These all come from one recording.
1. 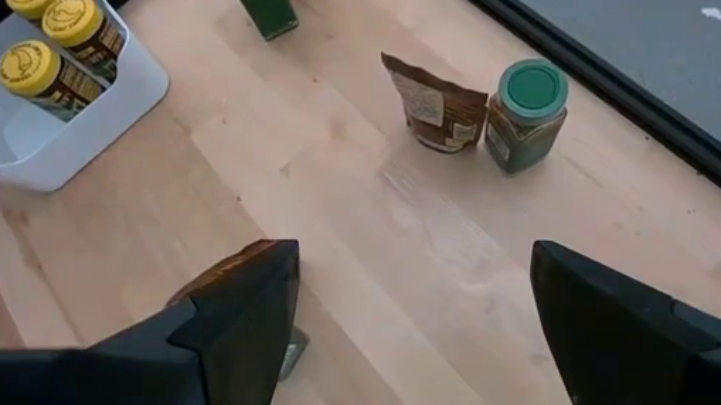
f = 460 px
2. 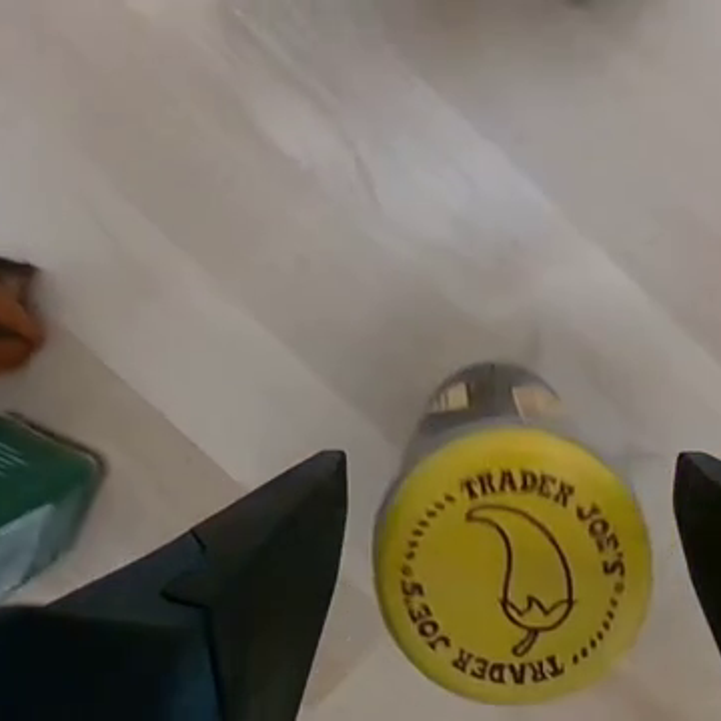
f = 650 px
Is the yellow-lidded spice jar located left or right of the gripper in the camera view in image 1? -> left
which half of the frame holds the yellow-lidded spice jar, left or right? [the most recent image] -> right
